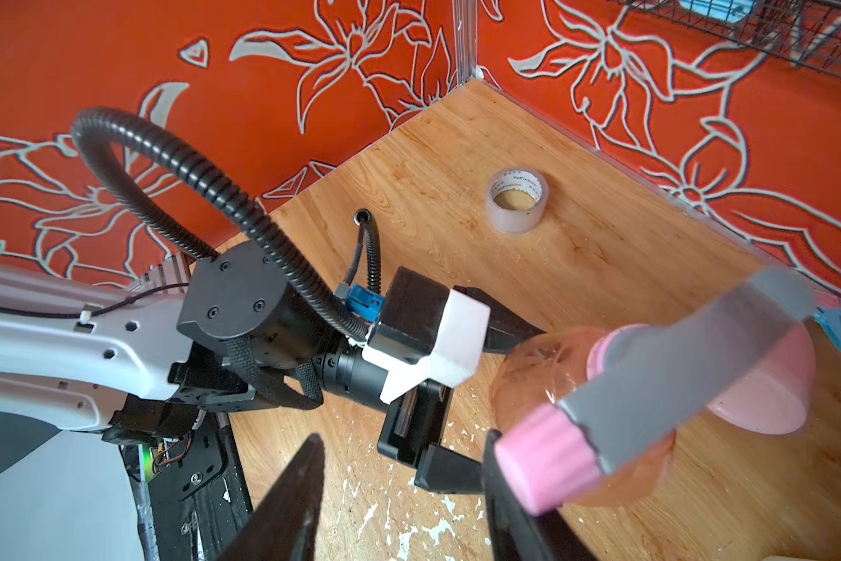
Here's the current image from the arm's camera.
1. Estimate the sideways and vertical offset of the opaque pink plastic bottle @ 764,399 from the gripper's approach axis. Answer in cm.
You'd move 33.4 cm right and 15.2 cm down.
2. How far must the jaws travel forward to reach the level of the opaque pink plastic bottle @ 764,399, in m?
That'd be 0.158 m.
